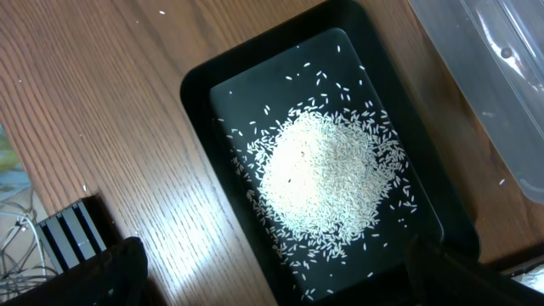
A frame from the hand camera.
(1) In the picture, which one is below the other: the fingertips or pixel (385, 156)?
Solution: The fingertips appear below pixel (385, 156) in the picture.
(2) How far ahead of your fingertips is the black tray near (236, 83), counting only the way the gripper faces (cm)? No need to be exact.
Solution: 22 centimetres ahead.
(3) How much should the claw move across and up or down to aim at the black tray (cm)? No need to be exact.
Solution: Shift 4 centimetres left and 1 centimetre up.
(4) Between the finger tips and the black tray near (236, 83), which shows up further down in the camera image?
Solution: The finger tips are further down in the camera image.
